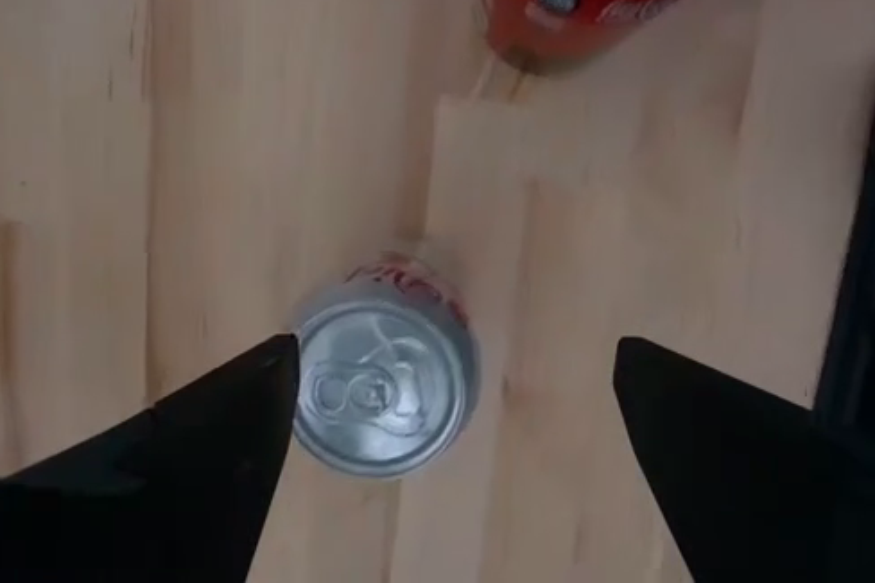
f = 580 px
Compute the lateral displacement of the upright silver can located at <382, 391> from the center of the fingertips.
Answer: left 18 mm
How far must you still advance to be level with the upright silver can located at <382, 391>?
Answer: 47 mm
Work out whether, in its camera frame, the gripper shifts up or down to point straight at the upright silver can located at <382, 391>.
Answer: down
